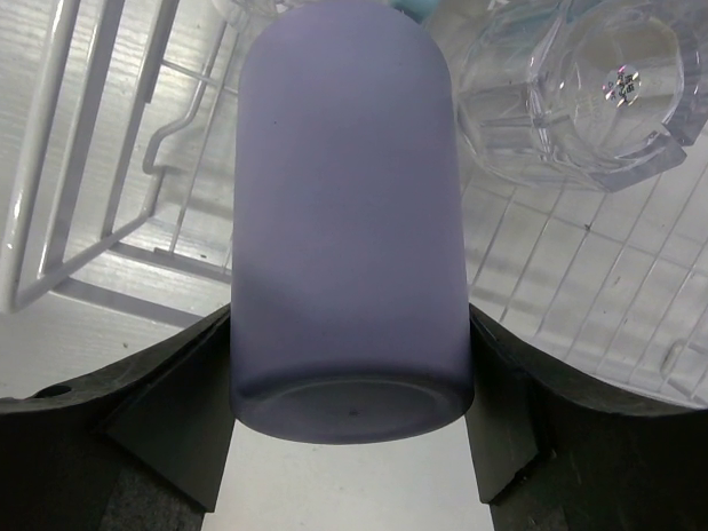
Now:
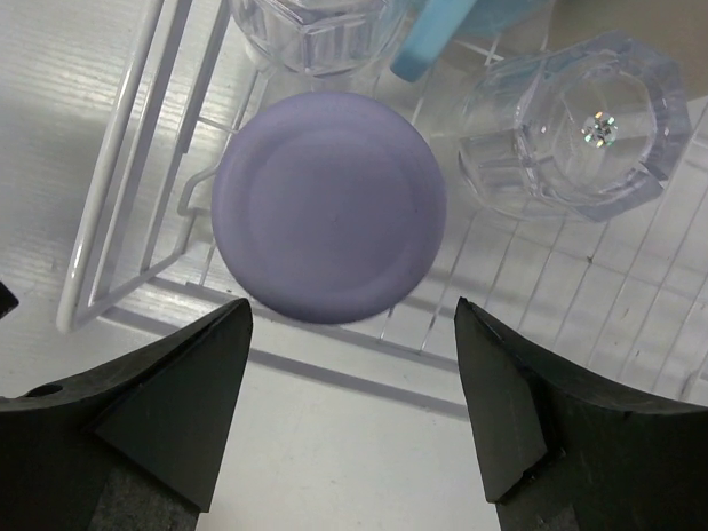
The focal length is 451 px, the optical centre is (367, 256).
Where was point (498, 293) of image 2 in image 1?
[492, 260]
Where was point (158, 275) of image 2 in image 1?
[122, 240]
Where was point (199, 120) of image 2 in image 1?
[164, 64]
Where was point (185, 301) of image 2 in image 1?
[156, 267]
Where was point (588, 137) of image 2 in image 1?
[608, 95]
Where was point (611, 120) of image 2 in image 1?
[635, 75]
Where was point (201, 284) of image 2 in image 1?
[172, 250]
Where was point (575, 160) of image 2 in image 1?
[593, 121]
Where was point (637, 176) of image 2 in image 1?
[658, 141]
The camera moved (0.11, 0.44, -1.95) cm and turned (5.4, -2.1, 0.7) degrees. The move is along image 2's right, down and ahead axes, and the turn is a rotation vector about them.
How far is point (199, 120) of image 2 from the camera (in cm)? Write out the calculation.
In image 1: (164, 64)
Lens distortion: small
Without the rotation = (164, 64) rotated by (-5.4, 2.1, -0.7) degrees = (188, 117)
Shift in x = 188 - 199 = -11 px
Pixels from centre = 188 - 367 = -179 px
Depth = (focal length × move right - pixels from centre × move ahead) / shift = (451 × 0.11 - (-179) × (-1.95)) / (-11) = (49.61 - 349.05) / (-11) = -299.44 / (-11) = 27.2 cm
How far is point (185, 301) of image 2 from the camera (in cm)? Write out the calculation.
In image 1: (156, 267)
Lens distortion: small
Without the rotation = (156, 267) rotated by (-5.4, 2.1, -0.7) degrees = (175, 312)
Shift in y = 312 - 301 = 11 px
Pixels from centre = 312 - 256 = 56 px
Depth = (focal length × move down - pixels from centre × move ahead) / shift = (451 × 0.44 - 56 × (-1.95)) / 11 = (198.44 - (-109.2)) / 11 = 307.64 / 11 = 28.0 cm
